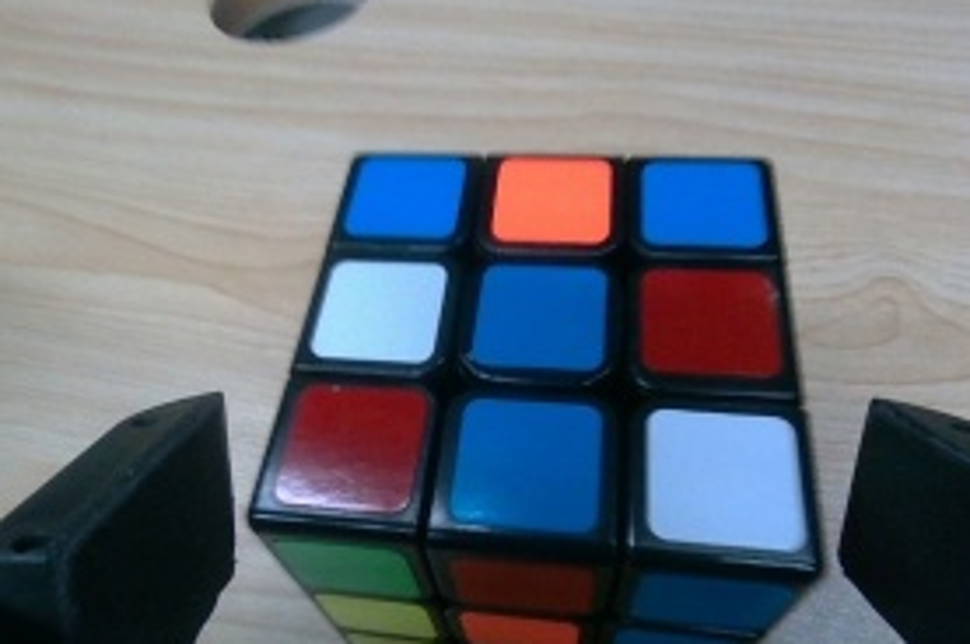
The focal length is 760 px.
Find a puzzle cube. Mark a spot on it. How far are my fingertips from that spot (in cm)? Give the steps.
Where the fingertips would meet: at (521, 446), depth ≈ 11.2 cm
Puzzle cube: at (537, 505), depth ≈ 7.5 cm
Ahead = object depth - fingertip depth = 7.5 - 11.2 = -3.7 cm
Right of the fingertips ≈ -0.1 cm
Down from the fingertips ≈ 0.4 cm
Total distance = √(ahead² + right² + down²) = √((-3.7)² + (-0.1)² + 0.4²) = 3.7 cm
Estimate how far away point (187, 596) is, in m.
0.082
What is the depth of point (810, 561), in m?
0.069
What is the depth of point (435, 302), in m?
0.089
